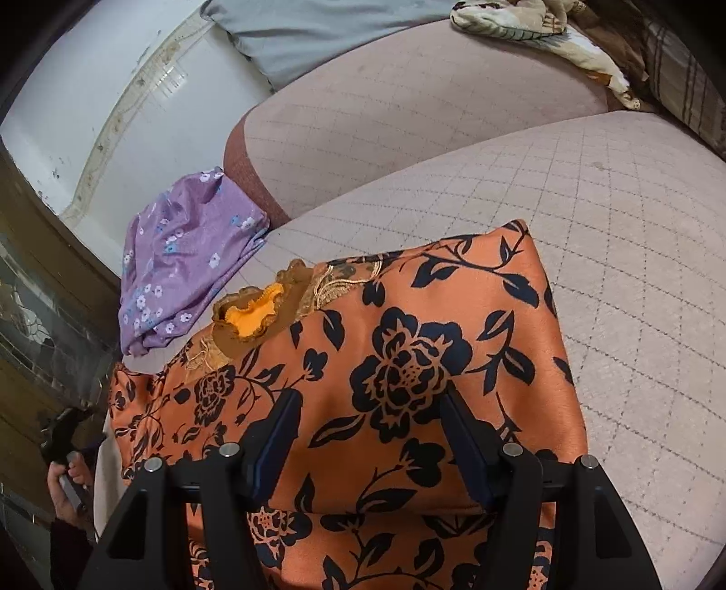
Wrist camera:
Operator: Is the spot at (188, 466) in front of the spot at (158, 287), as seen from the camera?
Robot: Yep.
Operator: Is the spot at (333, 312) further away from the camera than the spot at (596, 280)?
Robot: Yep.
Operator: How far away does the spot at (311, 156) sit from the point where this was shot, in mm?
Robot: 378 mm.
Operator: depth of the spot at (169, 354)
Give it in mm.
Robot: 369 mm.
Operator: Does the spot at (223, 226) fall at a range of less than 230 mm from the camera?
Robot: Nope.
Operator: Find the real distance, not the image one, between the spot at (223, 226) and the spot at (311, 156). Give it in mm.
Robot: 201 mm.
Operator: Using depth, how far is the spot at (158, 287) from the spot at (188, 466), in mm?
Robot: 494 mm.
